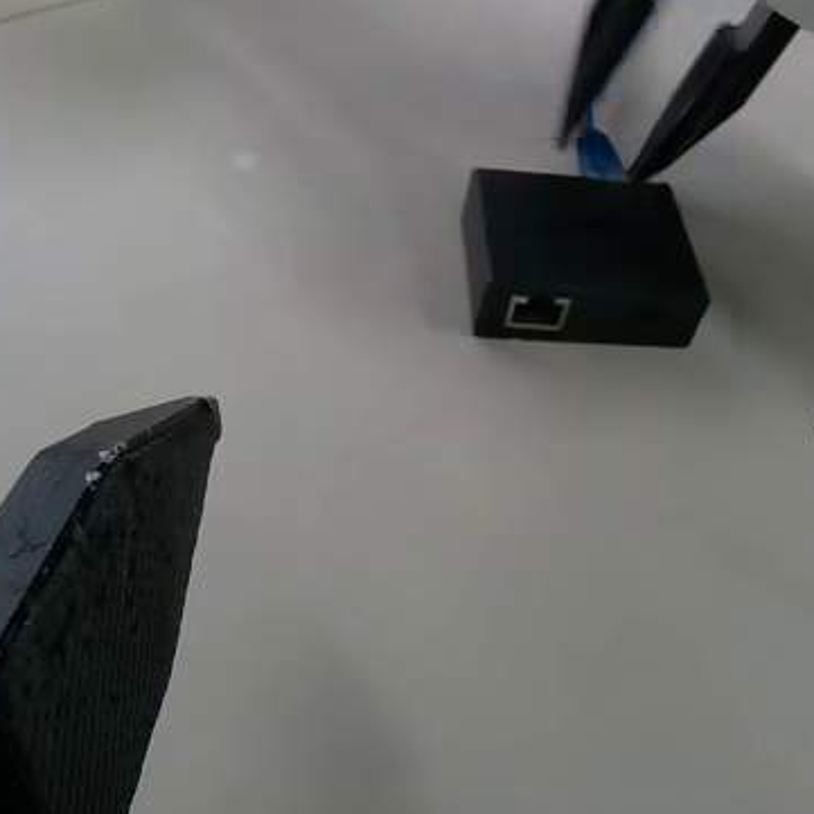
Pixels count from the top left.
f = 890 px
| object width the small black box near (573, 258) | 5.6 cm |
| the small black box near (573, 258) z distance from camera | 20.6 cm |
